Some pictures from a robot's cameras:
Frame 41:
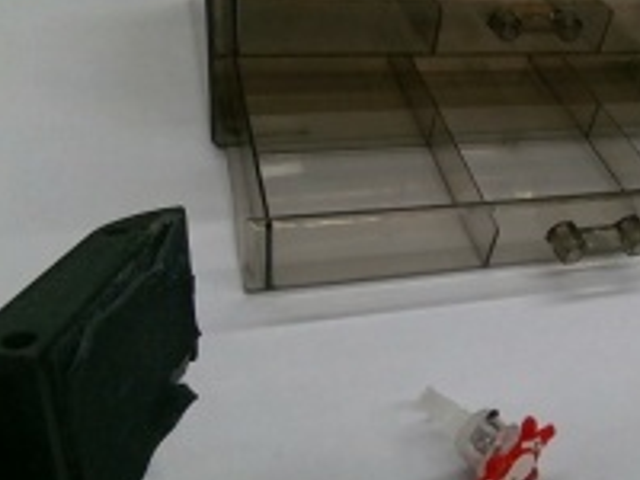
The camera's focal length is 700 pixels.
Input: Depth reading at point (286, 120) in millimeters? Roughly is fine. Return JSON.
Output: {"result_mm": 282}
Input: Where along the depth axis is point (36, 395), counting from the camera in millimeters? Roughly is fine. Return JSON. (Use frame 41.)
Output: {"result_mm": 70}
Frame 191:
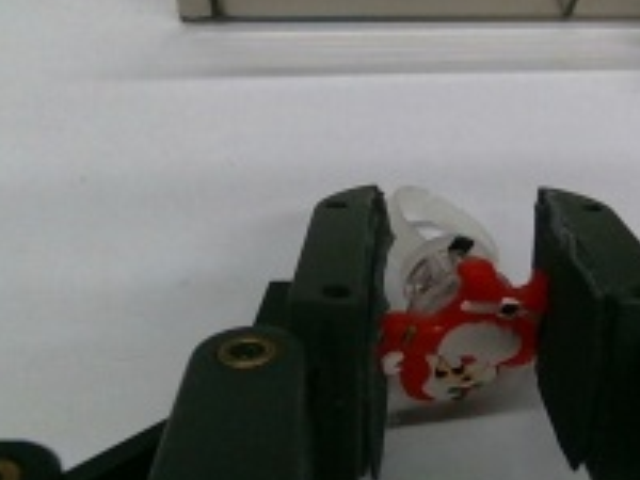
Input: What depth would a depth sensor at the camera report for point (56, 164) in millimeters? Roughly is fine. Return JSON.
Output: {"result_mm": 125}
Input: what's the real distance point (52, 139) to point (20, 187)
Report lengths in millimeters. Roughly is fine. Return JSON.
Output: {"result_mm": 10}
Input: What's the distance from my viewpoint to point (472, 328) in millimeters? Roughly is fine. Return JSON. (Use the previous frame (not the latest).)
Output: {"result_mm": 210}
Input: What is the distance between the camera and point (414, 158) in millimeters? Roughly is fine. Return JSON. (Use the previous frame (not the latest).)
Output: {"result_mm": 269}
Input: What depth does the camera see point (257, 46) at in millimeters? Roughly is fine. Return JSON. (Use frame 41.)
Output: {"result_mm": 242}
